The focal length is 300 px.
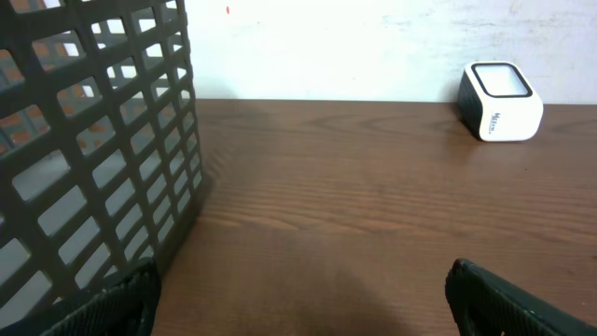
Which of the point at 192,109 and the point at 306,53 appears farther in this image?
the point at 306,53

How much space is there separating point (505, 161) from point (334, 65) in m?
0.327

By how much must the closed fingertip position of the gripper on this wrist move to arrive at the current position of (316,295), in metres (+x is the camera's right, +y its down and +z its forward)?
(0.015, 0.077, 0.168)

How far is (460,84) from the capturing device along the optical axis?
561 mm

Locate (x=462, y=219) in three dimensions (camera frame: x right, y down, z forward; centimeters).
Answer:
(17.9, 5.6, 33.3)

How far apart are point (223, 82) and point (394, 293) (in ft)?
1.673

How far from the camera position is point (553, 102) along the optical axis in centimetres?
57.0

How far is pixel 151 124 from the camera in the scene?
0.208 metres

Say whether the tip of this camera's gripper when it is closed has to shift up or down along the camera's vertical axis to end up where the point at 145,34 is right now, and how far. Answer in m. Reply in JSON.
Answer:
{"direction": "up", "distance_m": 0.116}

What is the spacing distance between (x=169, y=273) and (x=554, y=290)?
0.344m

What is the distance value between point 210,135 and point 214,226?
8.49 inches

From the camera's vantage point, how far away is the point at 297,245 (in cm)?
30.8

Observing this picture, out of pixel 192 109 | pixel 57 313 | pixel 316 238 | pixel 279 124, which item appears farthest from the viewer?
pixel 279 124

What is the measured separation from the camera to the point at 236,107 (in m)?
0.592

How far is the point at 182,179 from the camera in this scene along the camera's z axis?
0.284 m

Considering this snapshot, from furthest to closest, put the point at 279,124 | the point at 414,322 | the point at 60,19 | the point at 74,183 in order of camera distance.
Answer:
the point at 279,124
the point at 414,322
the point at 74,183
the point at 60,19

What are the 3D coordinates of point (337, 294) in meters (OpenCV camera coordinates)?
(0.032, 0.110, 0.263)

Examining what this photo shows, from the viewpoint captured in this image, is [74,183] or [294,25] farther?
[294,25]

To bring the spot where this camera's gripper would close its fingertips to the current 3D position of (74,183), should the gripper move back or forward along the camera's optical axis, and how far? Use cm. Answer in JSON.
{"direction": "forward", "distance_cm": 5.0}

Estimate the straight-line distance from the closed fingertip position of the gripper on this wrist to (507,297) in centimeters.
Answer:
5.5

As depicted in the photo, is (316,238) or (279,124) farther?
(279,124)

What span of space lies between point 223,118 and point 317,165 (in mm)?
229

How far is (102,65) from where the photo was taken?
5.97 inches

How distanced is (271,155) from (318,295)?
232 millimetres

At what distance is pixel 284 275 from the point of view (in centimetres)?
28.1

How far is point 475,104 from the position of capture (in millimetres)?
460

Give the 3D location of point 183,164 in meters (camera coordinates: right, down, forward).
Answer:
(-0.104, -0.004, 0.272)
